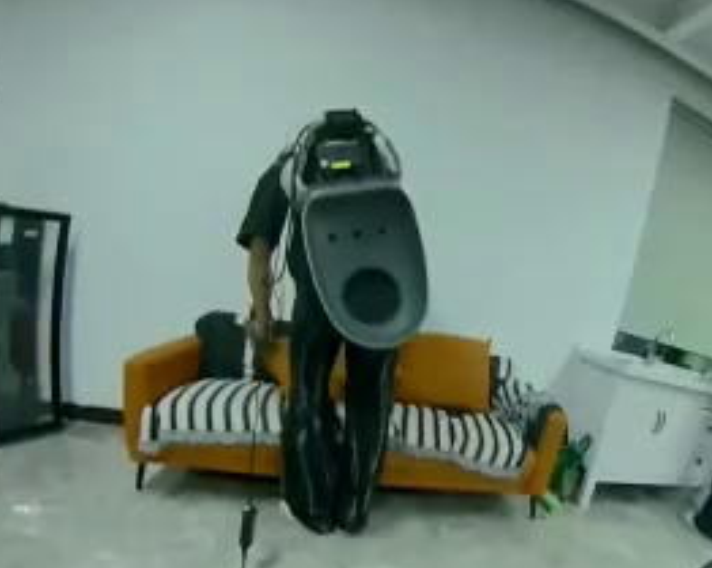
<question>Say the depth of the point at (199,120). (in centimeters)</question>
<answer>Approximately 208.6 centimeters</answer>
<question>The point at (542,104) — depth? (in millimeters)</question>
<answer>Approximately 2044 millimeters</answer>
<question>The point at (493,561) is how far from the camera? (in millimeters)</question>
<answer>Approximately 1181 millimeters</answer>
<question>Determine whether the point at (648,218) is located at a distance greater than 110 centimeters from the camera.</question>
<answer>Yes</answer>
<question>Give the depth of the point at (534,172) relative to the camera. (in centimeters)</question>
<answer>Approximately 204.5 centimeters</answer>
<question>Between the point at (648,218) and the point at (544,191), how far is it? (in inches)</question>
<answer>Approximately 29.6 inches</answer>
